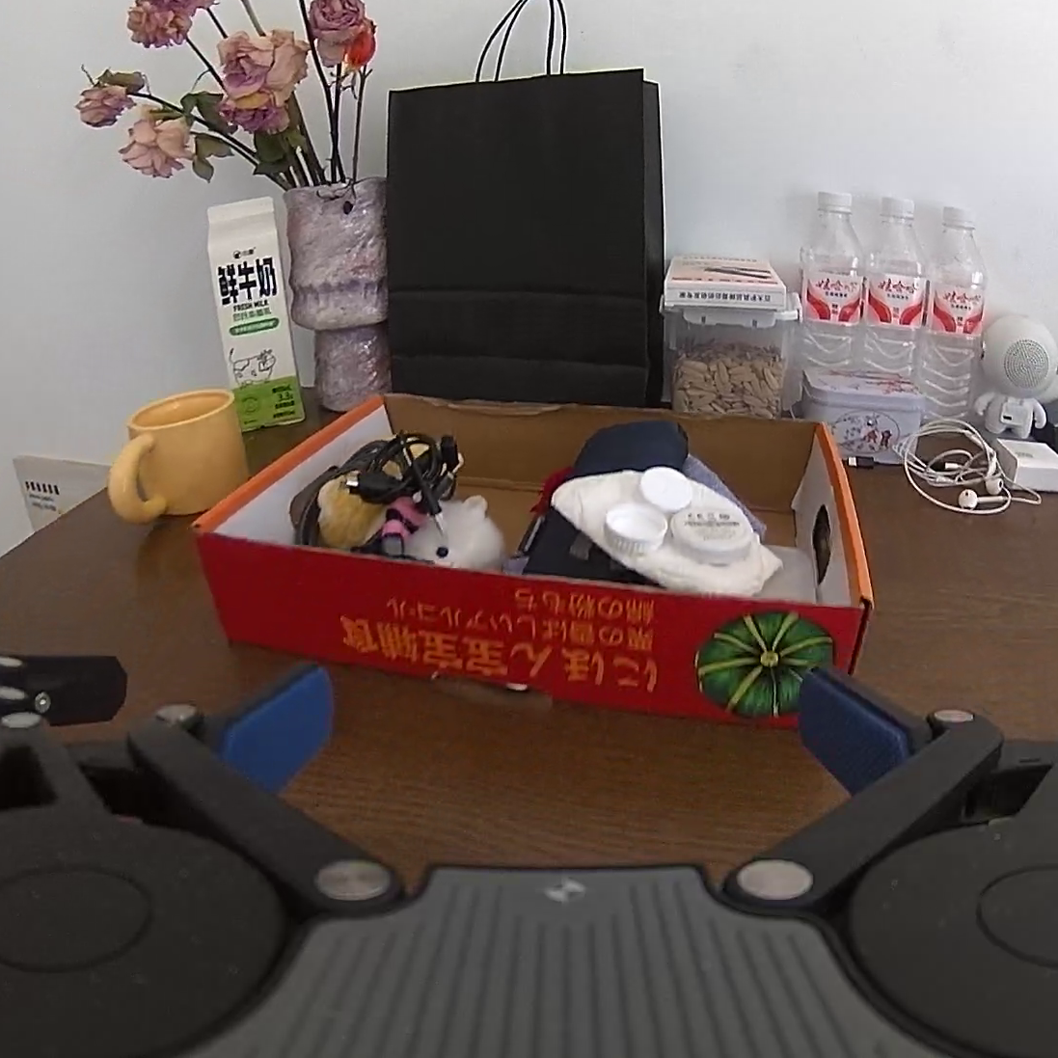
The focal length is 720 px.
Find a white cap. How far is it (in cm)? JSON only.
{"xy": [633, 529], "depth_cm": 33.7}
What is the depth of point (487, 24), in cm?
62.4
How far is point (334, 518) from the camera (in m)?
0.407
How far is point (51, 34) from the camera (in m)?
0.728
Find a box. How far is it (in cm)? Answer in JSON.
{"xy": [868, 411], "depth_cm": 56.7}
